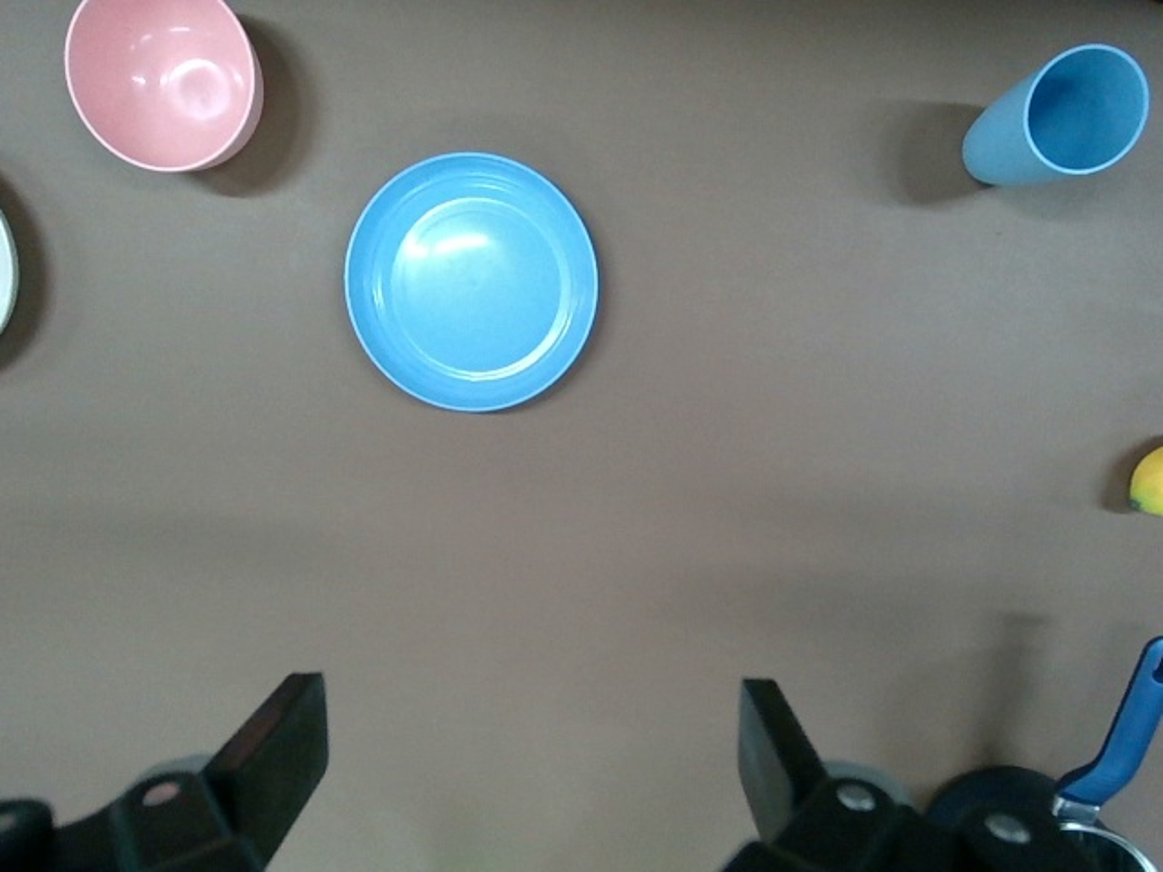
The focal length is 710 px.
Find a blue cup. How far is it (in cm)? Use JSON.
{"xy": [1073, 117], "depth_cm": 50.5}
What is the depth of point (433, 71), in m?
0.55
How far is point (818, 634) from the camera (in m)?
0.62
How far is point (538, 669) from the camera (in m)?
0.63
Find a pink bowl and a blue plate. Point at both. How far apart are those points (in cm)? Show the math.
Pink bowl: at (164, 73), depth ≈ 53.4 cm
Blue plate: at (469, 253), depth ≈ 56.1 cm
Difference in the image plane ≈ 26.6 cm
Depth difference = 56.1 - 53.4 = 2.7 cm
Straight-line distance = √(difference in the image plane² + depth difference²) = √(26.6² + 2.7²) = 26.7 cm
